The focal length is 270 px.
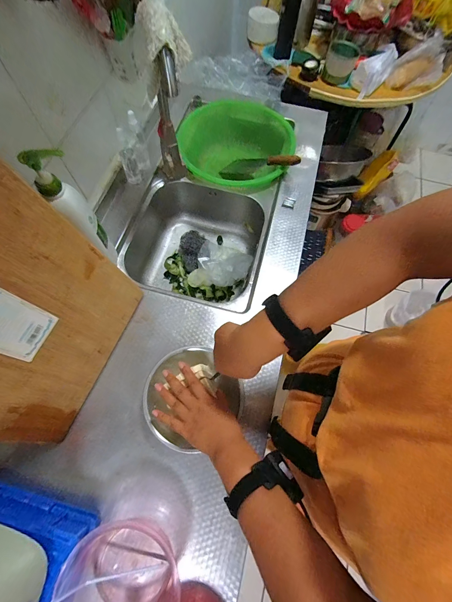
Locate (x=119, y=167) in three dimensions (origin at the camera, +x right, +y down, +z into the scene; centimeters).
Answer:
(-28.4, -35.5, 71.1)

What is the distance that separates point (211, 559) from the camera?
0.448 m

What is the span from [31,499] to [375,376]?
1.951ft

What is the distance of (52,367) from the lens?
0.459 meters

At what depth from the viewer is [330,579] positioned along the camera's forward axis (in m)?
0.252

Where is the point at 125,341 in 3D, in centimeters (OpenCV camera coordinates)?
(-22.5, 9.1, 60.1)

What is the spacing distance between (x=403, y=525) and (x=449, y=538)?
27 millimetres

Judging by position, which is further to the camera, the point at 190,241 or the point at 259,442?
the point at 190,241

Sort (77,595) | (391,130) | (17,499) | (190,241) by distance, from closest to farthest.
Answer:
(77,595), (17,499), (190,241), (391,130)

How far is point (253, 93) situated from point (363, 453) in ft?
3.534

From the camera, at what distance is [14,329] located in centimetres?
39.4

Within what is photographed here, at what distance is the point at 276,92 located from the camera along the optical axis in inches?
36.27

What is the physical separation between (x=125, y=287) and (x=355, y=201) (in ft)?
4.435

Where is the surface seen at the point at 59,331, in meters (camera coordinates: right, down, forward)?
(-0.284, 0.052, 0.457)

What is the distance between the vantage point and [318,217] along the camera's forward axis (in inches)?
56.93

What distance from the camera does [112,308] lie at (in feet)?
1.814

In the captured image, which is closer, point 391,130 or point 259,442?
point 259,442

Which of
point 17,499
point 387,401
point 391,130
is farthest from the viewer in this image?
point 391,130

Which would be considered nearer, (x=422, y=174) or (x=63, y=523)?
(x=63, y=523)

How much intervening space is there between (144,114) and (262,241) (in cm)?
50.0

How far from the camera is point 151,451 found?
51.0 cm

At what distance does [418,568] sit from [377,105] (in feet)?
4.014

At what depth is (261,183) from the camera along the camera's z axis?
0.784 metres
